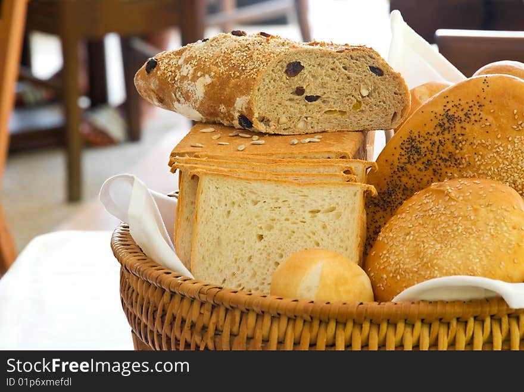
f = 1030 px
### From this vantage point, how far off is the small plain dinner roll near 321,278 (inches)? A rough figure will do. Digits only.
22

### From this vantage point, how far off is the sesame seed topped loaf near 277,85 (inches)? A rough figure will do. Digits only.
27

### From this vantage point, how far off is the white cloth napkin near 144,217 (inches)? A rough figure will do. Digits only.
24

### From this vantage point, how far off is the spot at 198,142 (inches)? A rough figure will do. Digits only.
27

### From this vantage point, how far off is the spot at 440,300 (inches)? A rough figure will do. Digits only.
21

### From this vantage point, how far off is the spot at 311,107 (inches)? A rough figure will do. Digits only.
28

